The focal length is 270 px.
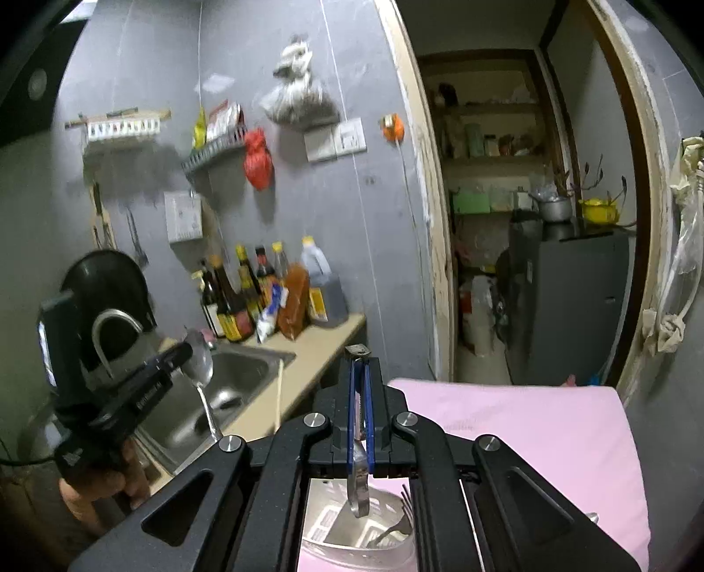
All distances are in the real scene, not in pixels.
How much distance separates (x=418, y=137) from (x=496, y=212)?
53.33 inches

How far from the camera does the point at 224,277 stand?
0.72m

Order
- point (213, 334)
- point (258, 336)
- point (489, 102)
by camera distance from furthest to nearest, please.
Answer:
point (489, 102) > point (213, 334) > point (258, 336)

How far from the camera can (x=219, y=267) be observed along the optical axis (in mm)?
709

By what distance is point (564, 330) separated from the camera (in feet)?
2.94

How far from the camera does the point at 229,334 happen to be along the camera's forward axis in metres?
0.75

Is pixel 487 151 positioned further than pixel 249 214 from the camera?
Yes

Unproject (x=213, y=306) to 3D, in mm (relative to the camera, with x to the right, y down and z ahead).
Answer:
(-433, 31, 755)

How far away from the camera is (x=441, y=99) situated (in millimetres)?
1450

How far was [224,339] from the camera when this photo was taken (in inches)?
31.61

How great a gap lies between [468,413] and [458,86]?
204.8cm

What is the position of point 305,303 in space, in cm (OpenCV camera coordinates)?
(-13.5, 1.8, 74.3)

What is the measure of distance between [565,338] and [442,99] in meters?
1.67

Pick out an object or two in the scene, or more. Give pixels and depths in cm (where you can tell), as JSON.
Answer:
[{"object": "pink cloth", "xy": [528, 431], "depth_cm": 31.2}, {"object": "flat metal utensil", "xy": [359, 484], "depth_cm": 8.5}, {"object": "white utensil holder", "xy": [334, 523]}, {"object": "wooden chopstick", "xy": [278, 396], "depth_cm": 51.2}, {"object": "fork", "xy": [400, 526], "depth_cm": 15.6}]

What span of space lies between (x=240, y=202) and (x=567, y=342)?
143.4cm

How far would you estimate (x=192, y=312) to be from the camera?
32.24 inches

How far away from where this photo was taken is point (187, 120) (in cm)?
71.1
